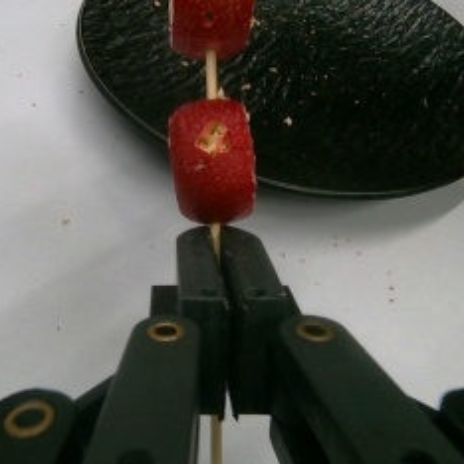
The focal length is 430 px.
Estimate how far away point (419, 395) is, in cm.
13.7
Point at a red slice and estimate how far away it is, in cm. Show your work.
Pixel: (209, 137)
Opposite edges: (204, 102), (223, 223)
Apparent span = √((223 − 204)² + (223 − 102)²) = 122 px
Actual span ≈ 2.6 cm
Distance from the camera = focal length × actual span ÷ apparent span = 430 × 2.6 ÷ 122 = 9.2 cm
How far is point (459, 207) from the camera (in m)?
0.188
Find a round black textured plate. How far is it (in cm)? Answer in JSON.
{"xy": [363, 80], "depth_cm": 22.0}
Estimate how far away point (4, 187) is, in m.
0.171
